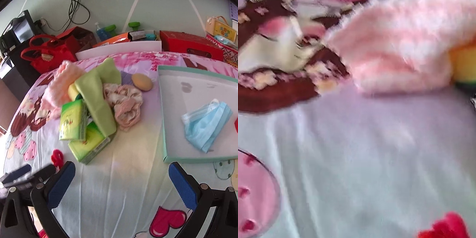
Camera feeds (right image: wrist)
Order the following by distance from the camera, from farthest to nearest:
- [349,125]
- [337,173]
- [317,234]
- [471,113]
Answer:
[471,113] → [349,125] → [337,173] → [317,234]

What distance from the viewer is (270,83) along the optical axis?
0.196 meters

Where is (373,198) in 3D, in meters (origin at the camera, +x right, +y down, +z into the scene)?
(0.009, 0.043, 0.146)

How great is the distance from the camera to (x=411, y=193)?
0.491ft

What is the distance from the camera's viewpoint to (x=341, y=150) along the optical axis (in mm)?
164

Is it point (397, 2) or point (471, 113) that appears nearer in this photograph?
point (397, 2)

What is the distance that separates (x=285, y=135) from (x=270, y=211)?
0.049 meters

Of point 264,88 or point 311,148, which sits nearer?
point 311,148

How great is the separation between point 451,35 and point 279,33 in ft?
0.499

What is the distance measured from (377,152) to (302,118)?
5.2cm

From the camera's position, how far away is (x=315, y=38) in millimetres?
238

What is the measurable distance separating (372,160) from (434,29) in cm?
8.6

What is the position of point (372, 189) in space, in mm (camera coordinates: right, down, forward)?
(8, 39, 150)

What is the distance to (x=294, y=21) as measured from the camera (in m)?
0.252

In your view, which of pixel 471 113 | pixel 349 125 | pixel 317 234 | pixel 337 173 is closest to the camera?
pixel 317 234

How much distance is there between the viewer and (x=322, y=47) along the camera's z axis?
22.9 centimetres

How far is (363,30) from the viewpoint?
0.583 ft

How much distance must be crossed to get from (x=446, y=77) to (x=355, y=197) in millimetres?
108

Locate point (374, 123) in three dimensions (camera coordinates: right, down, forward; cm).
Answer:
(1.1, 0.3, 17.8)

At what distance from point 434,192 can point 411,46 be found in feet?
0.298

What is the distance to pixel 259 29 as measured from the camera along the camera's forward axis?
24.0 cm

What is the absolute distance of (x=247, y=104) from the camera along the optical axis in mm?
182

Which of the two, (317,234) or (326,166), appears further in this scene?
(326,166)
